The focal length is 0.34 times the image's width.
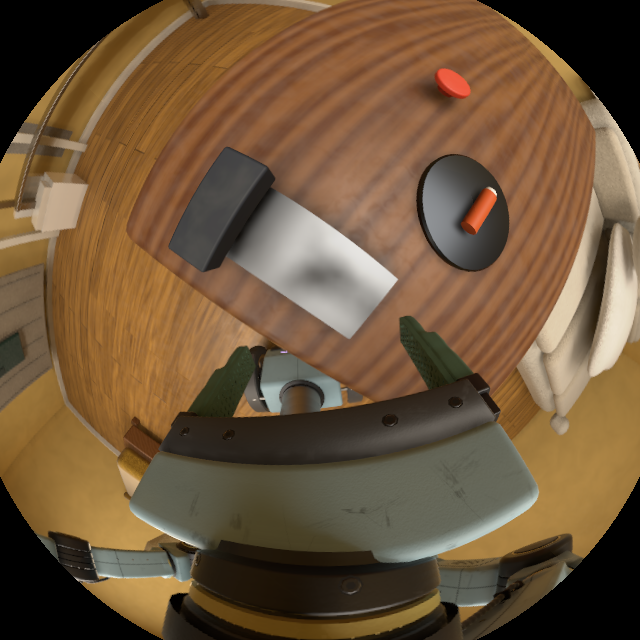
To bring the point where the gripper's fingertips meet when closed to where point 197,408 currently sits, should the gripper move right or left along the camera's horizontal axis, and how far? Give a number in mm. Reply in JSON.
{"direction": "left", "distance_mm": 65}

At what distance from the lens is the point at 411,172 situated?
0.24 metres

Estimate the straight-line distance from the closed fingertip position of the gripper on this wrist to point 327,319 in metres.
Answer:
0.15

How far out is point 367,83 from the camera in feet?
0.61

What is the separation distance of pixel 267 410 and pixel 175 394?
38.61 inches

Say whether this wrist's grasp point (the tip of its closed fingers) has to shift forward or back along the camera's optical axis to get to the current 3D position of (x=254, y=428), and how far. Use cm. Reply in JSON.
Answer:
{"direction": "back", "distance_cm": 9.1}

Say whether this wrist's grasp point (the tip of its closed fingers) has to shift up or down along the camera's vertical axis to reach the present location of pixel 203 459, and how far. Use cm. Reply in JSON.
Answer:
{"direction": "down", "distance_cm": 2.6}

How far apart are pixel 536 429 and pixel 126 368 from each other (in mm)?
4691

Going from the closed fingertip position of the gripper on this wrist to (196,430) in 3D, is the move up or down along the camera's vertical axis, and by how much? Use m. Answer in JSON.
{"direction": "down", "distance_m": 0.022}

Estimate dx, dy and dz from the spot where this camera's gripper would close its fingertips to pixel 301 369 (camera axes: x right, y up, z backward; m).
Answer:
(-0.082, -0.196, -0.755)

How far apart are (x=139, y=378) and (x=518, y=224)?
230.4 centimetres

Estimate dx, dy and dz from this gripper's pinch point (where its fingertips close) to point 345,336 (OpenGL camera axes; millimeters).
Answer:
(34, -6, -155)

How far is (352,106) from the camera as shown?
20.6 cm

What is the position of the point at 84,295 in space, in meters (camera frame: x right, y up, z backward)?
(-2.085, 0.217, -1.059)

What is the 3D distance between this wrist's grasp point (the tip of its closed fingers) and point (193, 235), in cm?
17.5

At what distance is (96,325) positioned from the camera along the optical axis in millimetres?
1158

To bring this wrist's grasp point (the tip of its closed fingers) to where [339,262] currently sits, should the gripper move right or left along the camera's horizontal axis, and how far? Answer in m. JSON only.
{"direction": "right", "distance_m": 0.023}

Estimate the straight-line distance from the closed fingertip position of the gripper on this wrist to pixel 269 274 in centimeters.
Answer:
16.1

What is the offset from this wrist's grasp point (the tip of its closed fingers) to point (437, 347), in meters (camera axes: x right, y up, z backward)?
(0.058, 0.003, 0.054)

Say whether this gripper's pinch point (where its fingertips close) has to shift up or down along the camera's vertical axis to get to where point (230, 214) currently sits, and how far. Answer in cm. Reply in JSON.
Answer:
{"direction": "up", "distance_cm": 12.1}
